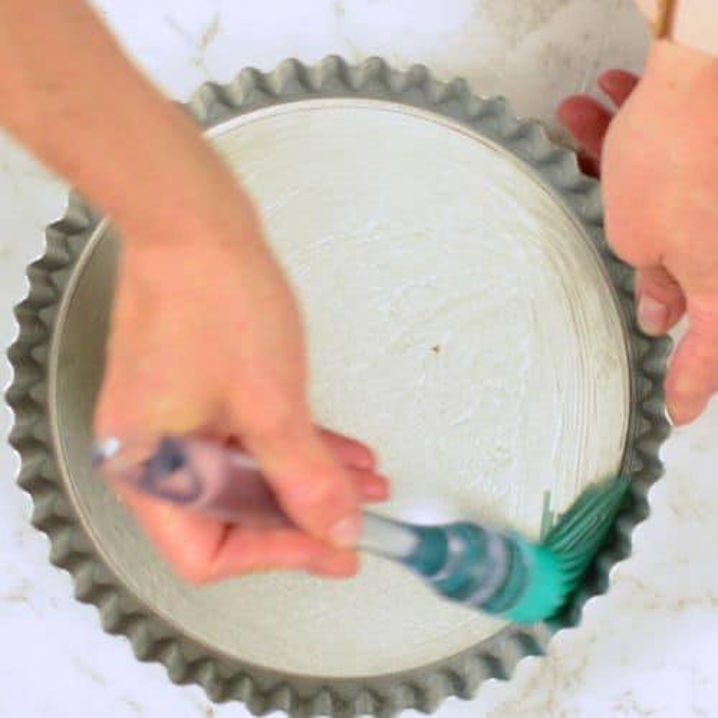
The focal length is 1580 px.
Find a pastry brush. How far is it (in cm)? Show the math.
Location: (408, 544)
Edge pixels: (94, 454), (585, 570)
Size in the image = √((585 - 94)² + (570 - 454)²) = 505 px
Real size ≈ 18.5 cm
Depth = focal length · real size / size in the image = 1580 · 18.5 / 505 = 57.9 cm
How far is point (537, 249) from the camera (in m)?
0.669
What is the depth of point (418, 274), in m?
0.670
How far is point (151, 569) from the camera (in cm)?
66.4
